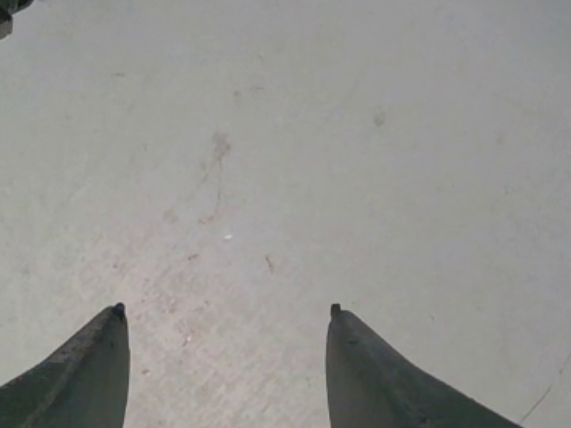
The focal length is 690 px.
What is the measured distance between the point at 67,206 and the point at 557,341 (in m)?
0.229

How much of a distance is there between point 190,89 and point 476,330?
0.528ft

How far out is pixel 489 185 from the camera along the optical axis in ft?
0.900

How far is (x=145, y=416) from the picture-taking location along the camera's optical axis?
1.075ft

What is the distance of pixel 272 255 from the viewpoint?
30.3 cm

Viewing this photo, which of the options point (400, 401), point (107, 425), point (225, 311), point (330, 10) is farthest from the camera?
point (225, 311)

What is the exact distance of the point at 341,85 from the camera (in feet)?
0.953

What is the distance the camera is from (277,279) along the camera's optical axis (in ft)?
0.994

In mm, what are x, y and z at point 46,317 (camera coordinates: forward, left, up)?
(343, 123, -53)

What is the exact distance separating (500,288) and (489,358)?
0.029 m

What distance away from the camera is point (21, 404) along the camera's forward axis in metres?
0.088

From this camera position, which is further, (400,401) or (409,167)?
(409,167)

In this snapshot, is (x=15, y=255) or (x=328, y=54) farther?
(x=15, y=255)

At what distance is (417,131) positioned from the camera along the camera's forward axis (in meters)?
0.282

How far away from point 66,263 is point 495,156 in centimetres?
20.7

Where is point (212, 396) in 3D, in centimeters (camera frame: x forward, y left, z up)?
(31.6, 3.5, -8.6)

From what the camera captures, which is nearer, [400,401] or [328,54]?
[400,401]

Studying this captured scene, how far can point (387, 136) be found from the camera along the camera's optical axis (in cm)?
28.6

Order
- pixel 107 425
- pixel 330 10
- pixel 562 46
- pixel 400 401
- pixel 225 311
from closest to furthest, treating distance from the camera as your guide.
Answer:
1. pixel 400 401
2. pixel 107 425
3. pixel 562 46
4. pixel 330 10
5. pixel 225 311

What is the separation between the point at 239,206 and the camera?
0.307 meters

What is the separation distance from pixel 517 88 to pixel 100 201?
0.630 feet

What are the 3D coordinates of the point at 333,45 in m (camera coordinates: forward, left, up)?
(0.291, -0.019, 0.070)

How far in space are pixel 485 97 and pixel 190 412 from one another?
19.1 cm
